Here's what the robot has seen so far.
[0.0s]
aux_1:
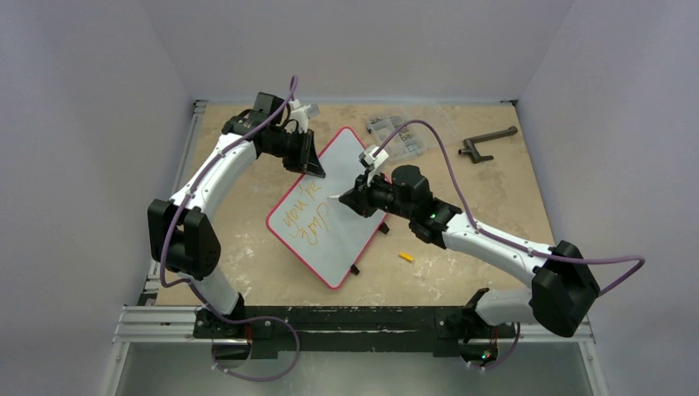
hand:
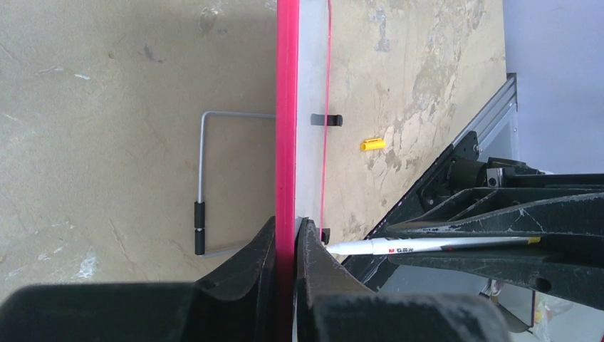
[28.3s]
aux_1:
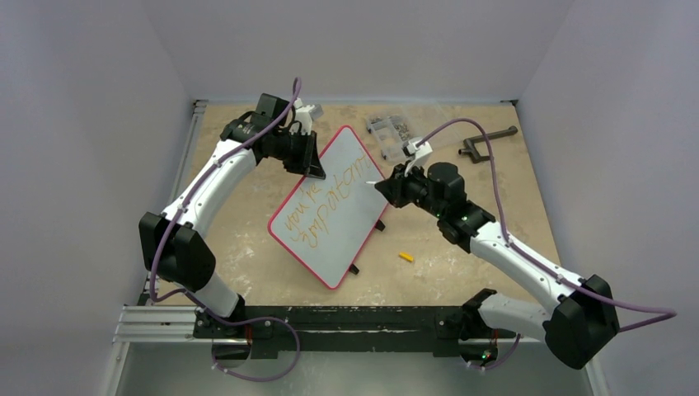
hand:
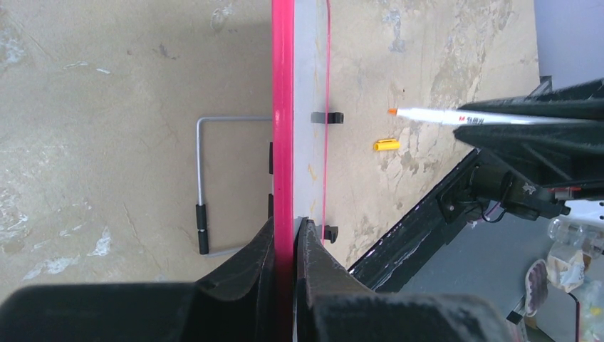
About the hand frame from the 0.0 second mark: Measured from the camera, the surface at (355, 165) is 446 mm away.
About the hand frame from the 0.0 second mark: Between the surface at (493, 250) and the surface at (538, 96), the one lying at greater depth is the surface at (538, 96).
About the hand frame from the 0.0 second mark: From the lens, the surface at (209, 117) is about 301 mm away.
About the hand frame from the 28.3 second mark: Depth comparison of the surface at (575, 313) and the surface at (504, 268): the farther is the surface at (575, 313).
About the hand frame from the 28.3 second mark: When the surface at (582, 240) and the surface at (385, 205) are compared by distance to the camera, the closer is the surface at (385, 205).
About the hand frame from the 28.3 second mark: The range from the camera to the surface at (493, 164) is 547 mm.
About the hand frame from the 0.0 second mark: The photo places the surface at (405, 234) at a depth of 192 mm.
